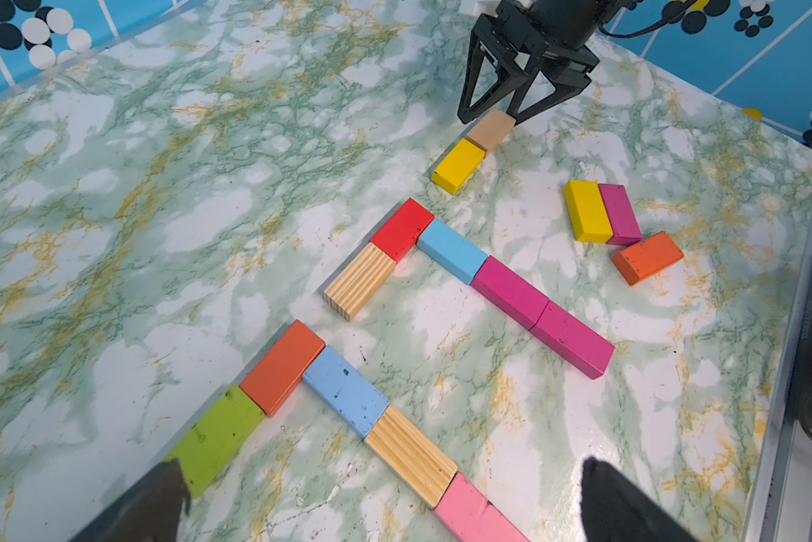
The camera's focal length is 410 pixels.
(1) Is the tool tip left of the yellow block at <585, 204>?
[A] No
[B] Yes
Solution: [B] Yes
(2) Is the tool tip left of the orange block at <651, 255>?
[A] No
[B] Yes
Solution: [B] Yes
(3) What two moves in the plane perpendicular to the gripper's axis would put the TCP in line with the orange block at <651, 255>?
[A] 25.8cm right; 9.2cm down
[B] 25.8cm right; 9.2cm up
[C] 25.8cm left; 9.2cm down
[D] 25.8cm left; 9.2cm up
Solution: [A] 25.8cm right; 9.2cm down
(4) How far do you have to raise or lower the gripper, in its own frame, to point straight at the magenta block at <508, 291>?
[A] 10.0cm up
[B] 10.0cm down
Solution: [B] 10.0cm down
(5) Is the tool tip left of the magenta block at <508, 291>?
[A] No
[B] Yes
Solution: [B] Yes
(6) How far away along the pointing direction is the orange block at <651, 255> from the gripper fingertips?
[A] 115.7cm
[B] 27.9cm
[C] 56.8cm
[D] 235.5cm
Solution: [B] 27.9cm
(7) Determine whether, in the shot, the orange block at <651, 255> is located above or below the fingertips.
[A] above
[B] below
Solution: [A] above
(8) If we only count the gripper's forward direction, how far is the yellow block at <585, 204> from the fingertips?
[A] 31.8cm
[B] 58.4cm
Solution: [A] 31.8cm
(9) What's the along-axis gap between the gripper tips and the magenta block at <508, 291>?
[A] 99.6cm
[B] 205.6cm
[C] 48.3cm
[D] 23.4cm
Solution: [D] 23.4cm
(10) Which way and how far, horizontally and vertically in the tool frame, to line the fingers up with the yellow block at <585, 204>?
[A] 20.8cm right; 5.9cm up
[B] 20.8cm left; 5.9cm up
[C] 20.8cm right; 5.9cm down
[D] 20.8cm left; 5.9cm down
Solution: [C] 20.8cm right; 5.9cm down
